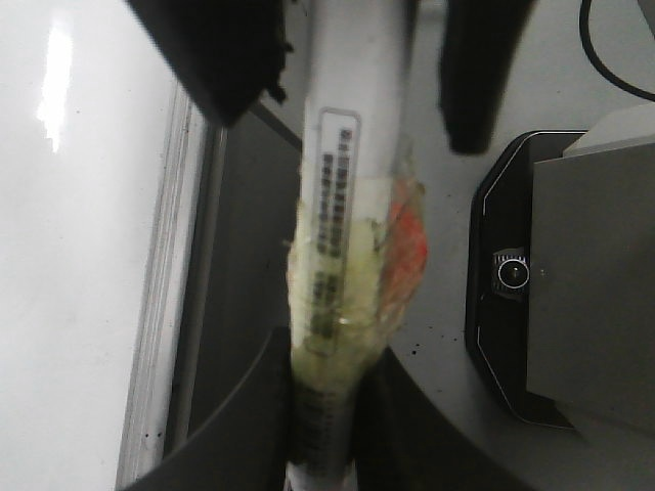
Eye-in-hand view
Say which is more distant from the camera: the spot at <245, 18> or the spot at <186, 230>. The spot at <186, 230>.
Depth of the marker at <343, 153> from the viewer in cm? About 7.2 cm.
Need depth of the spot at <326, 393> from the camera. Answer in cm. About 9.1 cm.
